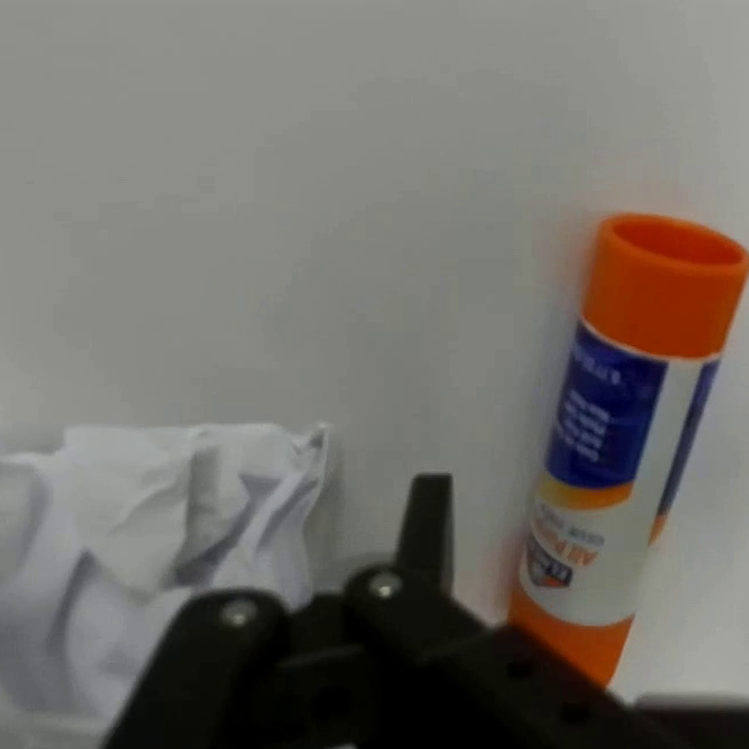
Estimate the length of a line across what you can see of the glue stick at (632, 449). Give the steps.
Actual size ≈ 2.5 cm
Endpoints: (551, 425), (685, 466)
Apparent size = sqrt((685 - 551)^2 + (466 - 425)^2) = 140 px
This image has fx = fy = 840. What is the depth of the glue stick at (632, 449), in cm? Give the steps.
Distance = focal length * actual size / apparent size = 840 * 2.5 / 140 = 15.0 cm
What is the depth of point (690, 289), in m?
0.134
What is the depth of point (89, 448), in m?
0.136
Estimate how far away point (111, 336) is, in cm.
15.4
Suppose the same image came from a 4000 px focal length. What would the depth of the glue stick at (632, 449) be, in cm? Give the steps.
Distance = focal length * actual size / apparent size = 4000 * 2.5 / 140 = 71.4 cm
